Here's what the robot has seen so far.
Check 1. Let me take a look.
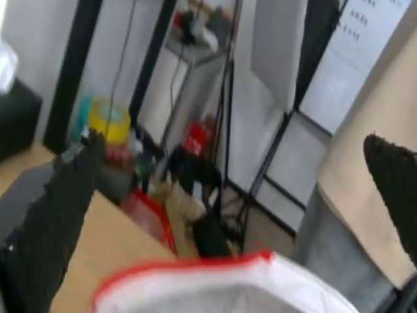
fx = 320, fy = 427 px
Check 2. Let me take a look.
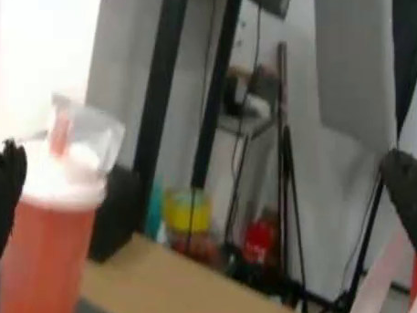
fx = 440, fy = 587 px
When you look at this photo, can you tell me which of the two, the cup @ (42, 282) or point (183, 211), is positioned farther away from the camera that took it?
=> Point (183, 211)
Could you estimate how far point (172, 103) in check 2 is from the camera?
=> 1.14 meters
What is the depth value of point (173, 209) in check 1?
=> 2.07 meters
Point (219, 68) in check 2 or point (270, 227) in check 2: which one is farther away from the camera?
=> Point (270, 227) in check 2
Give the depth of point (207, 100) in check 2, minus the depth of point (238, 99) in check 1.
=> -1.25 meters
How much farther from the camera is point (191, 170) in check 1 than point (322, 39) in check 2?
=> 0.41 meters
